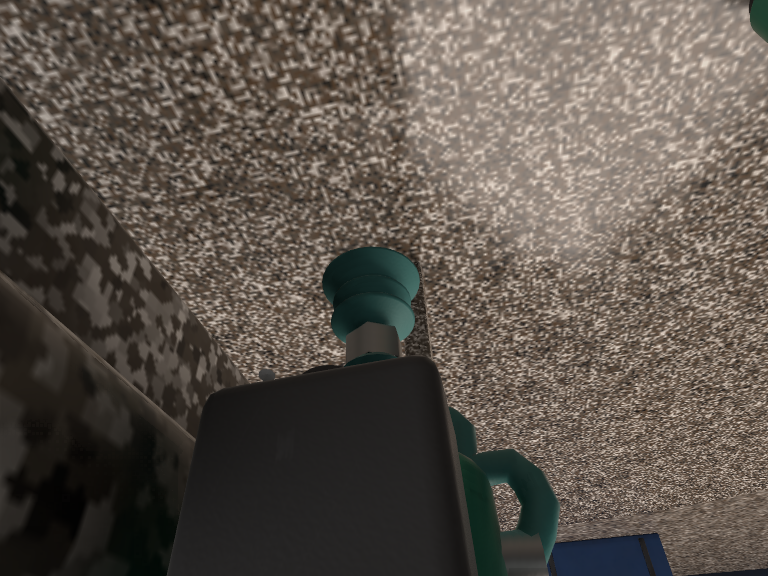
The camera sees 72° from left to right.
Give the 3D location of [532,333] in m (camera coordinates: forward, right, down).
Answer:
(1.409, 0.396, 0.121)

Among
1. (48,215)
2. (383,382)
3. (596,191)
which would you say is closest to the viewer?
(383,382)

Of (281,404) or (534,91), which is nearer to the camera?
(281,404)

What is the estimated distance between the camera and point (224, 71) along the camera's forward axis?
83.0cm

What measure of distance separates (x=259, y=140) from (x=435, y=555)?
0.948 meters

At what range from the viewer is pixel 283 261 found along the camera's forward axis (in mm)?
1162

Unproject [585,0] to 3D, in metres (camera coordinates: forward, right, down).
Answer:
(0.770, 0.293, -0.419)

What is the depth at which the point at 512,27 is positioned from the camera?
31.30 inches

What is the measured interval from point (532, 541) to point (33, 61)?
0.991 metres

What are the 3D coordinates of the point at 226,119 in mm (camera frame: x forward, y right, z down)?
(893, -266, -285)

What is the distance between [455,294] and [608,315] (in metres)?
0.419

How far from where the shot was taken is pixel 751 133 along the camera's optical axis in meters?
0.955

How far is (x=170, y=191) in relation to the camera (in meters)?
1.004

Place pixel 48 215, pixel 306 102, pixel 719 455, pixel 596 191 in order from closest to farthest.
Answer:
pixel 48 215, pixel 306 102, pixel 596 191, pixel 719 455

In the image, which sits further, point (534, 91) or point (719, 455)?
point (719, 455)

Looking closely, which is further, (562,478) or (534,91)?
(562,478)

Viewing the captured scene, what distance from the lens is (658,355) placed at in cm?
151.7

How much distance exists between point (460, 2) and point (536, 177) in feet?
1.204

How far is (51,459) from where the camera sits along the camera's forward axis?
59 millimetres

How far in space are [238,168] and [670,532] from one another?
311.5 cm

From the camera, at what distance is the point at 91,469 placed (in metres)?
0.064

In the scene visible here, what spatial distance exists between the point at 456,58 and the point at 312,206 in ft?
1.278

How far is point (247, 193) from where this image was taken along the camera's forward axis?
101.5 cm
